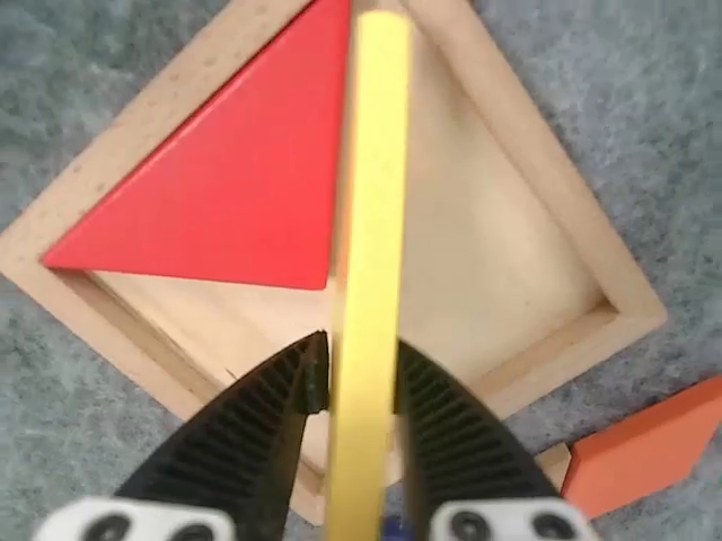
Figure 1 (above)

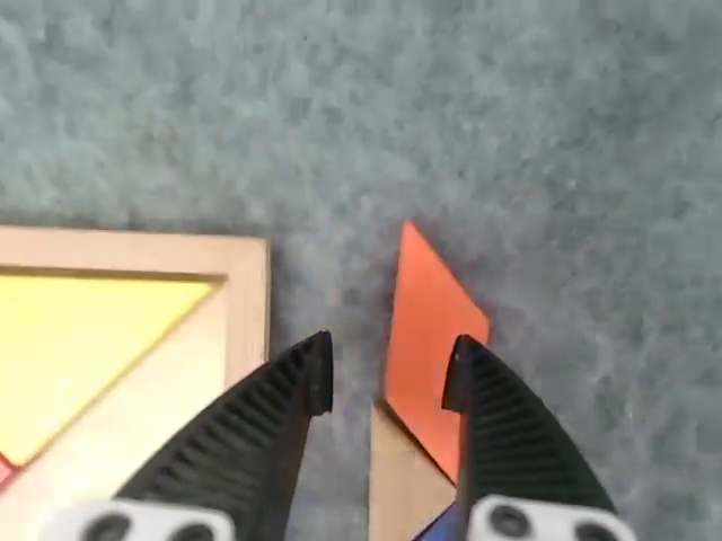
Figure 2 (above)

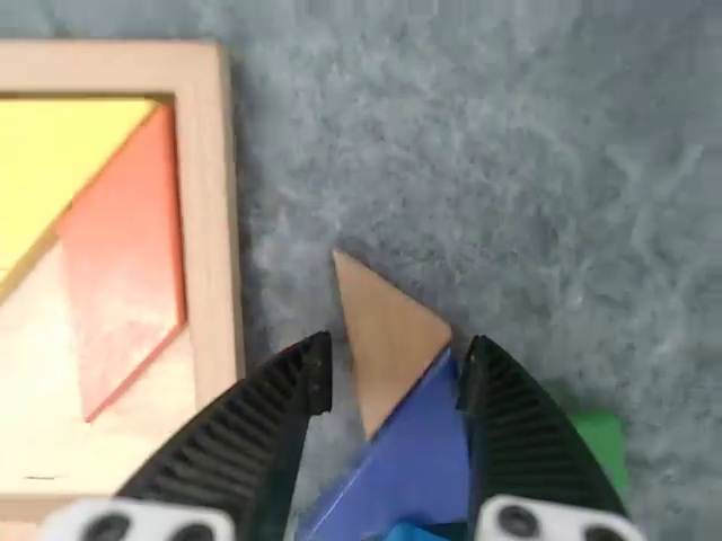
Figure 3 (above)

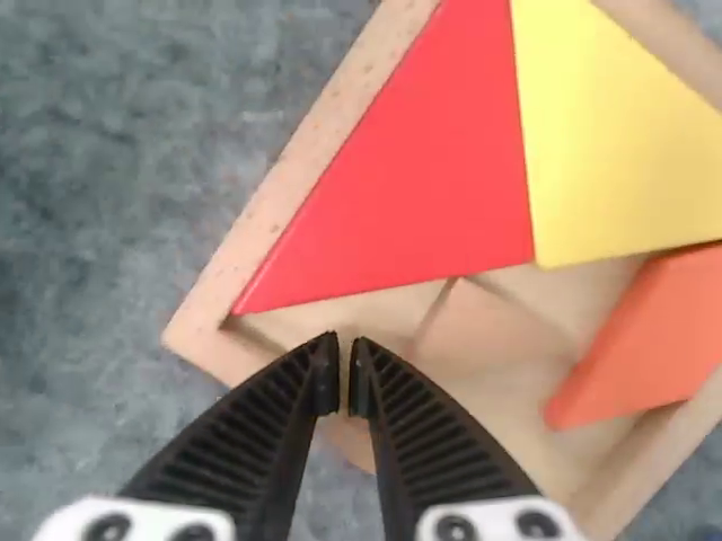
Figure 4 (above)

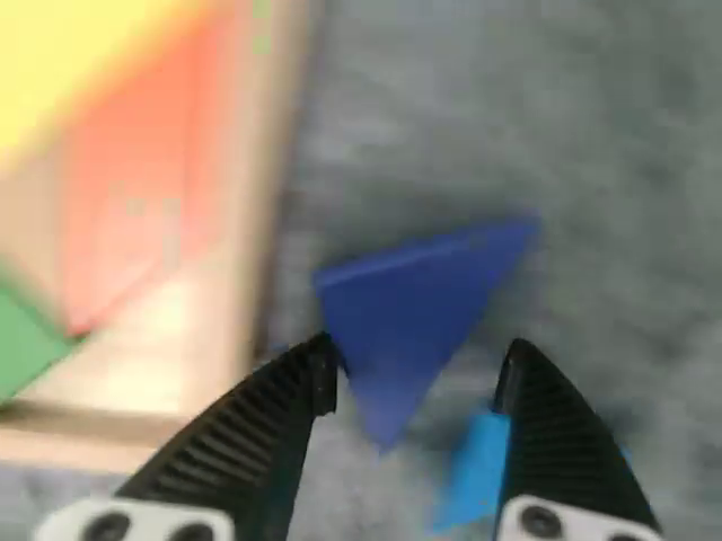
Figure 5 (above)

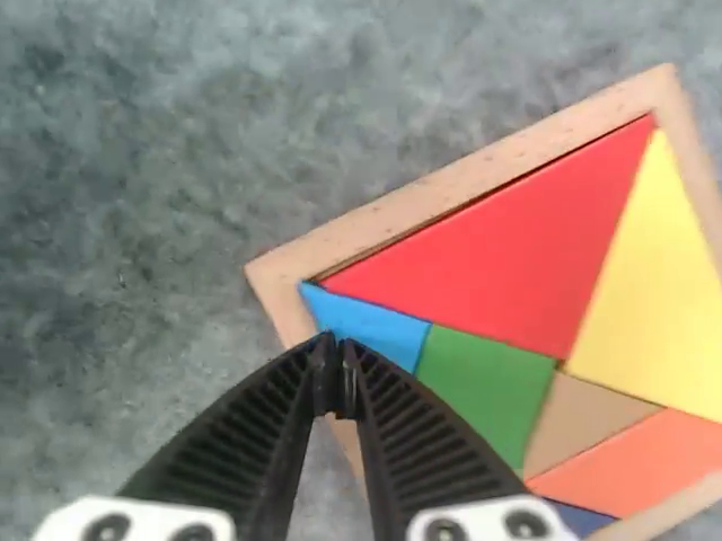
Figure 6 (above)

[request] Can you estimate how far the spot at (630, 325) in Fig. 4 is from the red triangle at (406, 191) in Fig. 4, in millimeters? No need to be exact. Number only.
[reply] 60
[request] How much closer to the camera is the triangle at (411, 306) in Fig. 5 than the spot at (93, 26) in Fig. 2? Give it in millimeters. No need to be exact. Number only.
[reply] 27
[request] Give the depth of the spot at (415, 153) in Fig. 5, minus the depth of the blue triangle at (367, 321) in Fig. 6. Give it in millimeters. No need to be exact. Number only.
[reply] -22
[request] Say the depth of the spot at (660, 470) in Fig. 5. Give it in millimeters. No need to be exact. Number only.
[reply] 127
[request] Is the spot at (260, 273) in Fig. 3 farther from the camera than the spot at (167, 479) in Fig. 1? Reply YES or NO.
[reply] YES
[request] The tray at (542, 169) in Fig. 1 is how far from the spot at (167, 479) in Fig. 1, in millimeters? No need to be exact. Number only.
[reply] 95
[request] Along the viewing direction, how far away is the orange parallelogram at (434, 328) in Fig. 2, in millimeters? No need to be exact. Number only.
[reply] 131
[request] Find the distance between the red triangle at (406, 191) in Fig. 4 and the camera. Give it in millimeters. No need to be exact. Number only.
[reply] 108
